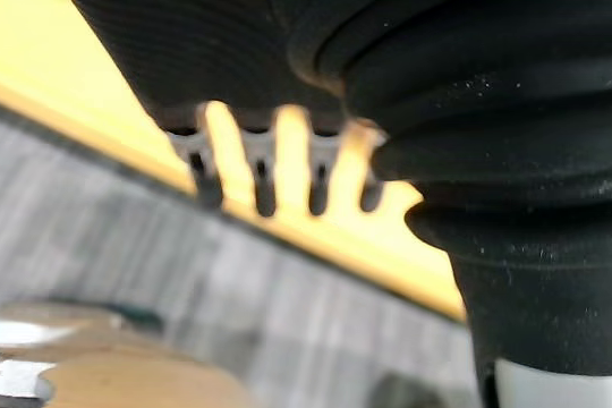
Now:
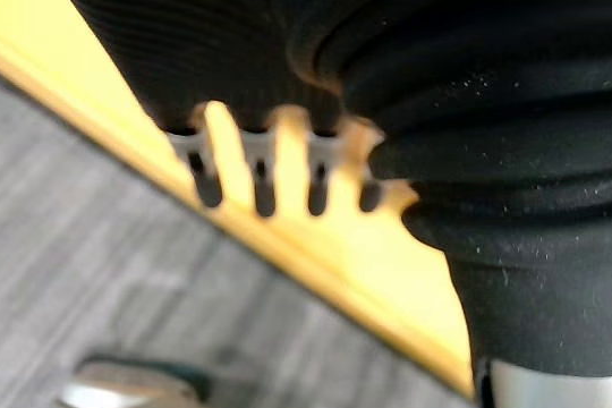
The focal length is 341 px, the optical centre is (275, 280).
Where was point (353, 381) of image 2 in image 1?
[370, 332]
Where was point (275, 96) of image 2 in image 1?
on the gripper
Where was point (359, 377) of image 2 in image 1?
[375, 328]
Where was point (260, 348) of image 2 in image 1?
[284, 321]
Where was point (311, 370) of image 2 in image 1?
[332, 330]
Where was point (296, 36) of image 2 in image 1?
on the gripper
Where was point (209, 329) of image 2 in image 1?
[235, 313]
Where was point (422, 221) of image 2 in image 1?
on the gripper
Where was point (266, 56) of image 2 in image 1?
on the gripper
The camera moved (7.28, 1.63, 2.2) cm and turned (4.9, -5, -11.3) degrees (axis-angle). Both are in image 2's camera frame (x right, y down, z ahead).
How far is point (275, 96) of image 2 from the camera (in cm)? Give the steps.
Match in image 1: it moves with the camera, so can't triangulate
Depth ≈ 9.6 cm
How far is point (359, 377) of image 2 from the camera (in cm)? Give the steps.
Match in image 1: (375, 328)
Lens distortion: small
With the camera's turn undone = (375, 328) rotated by (-4.9, 5, 11.3) degrees = (395, 383)
Shift in x = 395 - 359 = 36 px
Pixels from centre = 395 - 275 = 120 px
Depth = (focal length × move right - pixels from centre × move ahead) / shift = (341 × 7.28 - 120 × 2.2) / 36 = (2482.48 - 264) / 36 = 2218.48 / 36 = 61.6 cm
